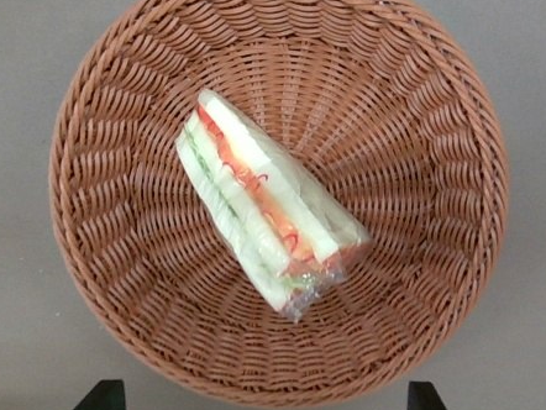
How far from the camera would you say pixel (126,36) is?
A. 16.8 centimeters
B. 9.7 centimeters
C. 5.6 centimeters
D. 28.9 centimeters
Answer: D
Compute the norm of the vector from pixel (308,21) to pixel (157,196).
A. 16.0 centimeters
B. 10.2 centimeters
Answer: A
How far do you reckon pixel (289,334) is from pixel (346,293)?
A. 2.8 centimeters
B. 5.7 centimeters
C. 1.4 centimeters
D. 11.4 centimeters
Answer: B
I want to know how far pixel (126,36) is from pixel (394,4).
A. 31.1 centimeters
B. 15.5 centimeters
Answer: B
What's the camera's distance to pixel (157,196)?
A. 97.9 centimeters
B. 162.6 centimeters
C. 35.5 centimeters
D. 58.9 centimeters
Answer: C
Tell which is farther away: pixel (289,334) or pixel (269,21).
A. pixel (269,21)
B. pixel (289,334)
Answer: B
